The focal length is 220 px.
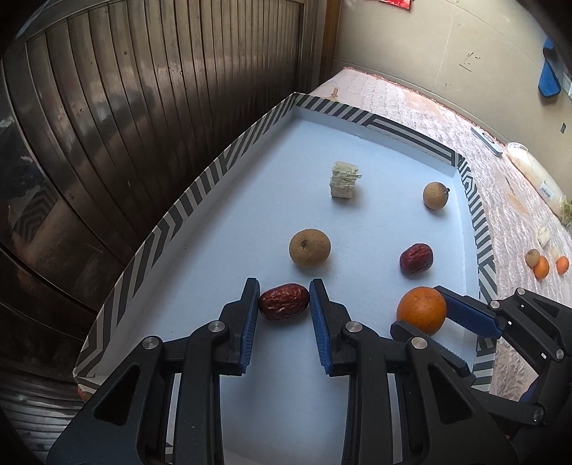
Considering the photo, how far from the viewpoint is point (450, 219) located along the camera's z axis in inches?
6.74

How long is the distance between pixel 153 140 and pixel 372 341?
10.90 inches

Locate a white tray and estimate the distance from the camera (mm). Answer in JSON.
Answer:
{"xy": [250, 200], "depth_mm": 169}

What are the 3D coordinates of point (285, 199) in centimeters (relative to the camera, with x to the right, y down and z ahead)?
(0.2, -2.7, 17.1)

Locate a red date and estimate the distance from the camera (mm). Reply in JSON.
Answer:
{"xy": [284, 301], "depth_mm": 109}

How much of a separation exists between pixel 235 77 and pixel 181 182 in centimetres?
19.7

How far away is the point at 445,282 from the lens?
0.14m

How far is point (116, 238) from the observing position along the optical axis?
0.659 feet

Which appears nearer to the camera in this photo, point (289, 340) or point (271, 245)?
point (289, 340)

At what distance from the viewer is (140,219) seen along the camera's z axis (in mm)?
236

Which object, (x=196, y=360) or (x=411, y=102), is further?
(x=411, y=102)

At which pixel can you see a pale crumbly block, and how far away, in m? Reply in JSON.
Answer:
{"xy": [344, 183], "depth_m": 0.155}

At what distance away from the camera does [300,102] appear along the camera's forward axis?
0.23 meters

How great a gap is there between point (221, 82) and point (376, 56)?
608 millimetres

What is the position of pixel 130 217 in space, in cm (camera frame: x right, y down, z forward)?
(-18.2, -2.0, 21.7)

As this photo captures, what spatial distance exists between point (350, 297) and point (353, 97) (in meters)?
0.35

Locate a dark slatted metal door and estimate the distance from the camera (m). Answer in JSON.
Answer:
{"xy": [142, 125], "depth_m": 0.184}

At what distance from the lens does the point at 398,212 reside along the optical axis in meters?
0.17

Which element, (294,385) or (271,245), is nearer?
(294,385)

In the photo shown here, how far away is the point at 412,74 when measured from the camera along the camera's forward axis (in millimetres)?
508

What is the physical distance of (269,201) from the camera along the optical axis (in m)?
0.17
